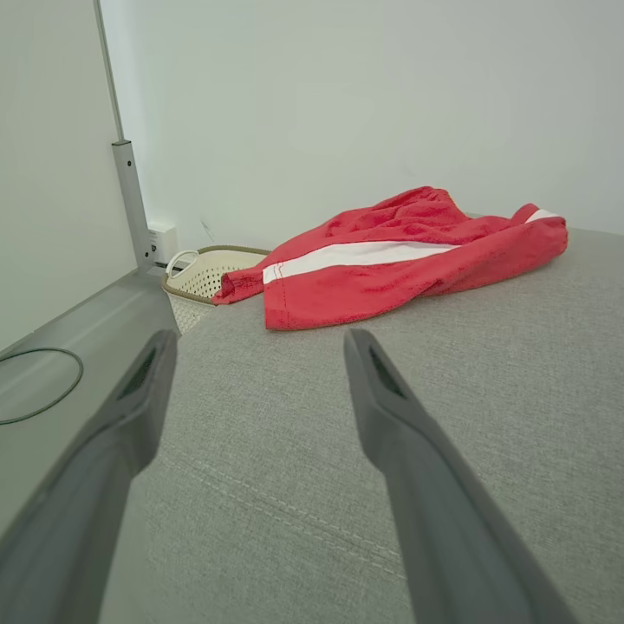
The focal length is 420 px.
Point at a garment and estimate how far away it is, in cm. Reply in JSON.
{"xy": [399, 250], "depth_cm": 38.1}
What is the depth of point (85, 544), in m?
0.061
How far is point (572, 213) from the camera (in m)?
0.610
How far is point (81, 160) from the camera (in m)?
0.834
